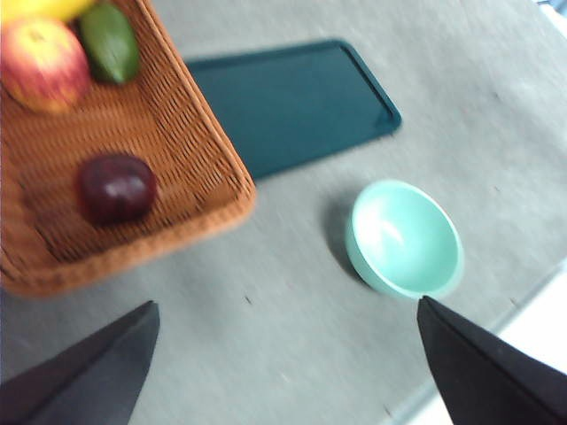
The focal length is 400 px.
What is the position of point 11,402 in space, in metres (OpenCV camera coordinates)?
(-0.050, 0.034, 0.072)

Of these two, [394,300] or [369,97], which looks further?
[369,97]

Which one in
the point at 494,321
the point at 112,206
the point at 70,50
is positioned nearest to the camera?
the point at 112,206

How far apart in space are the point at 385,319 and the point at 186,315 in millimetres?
197

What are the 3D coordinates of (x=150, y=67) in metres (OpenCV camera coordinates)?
(-0.138, -0.144, 0.400)

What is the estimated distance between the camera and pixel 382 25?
25.26 inches

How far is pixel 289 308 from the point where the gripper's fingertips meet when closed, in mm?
261

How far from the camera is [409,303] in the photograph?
42.7 cm

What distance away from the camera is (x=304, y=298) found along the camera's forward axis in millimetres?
387

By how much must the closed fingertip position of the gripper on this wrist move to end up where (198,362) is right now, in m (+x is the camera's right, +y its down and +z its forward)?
(-0.076, 0.093, 0.207)

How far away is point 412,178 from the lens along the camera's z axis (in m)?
0.511

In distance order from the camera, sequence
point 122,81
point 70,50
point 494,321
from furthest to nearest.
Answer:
1. point 494,321
2. point 122,81
3. point 70,50

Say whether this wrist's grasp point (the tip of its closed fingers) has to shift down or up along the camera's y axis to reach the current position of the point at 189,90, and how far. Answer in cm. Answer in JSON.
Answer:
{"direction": "up", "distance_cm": 14.2}

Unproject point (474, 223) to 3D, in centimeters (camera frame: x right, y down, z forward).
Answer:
(23.3, 1.3, 51.2)

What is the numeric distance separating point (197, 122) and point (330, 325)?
0.227m

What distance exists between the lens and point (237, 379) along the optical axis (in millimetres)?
335

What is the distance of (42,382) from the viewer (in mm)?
78

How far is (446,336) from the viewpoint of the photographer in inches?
3.99

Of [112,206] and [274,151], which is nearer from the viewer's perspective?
[112,206]

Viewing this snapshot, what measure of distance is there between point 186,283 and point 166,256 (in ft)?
0.101

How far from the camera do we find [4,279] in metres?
0.256

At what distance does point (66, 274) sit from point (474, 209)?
18.33 inches

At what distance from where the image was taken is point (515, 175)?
584 mm

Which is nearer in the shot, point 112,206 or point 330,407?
point 112,206

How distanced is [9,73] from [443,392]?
0.374 metres

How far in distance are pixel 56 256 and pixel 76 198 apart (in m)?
0.050

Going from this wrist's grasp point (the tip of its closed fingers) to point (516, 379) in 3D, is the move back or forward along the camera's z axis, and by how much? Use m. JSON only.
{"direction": "back", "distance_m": 0.046}
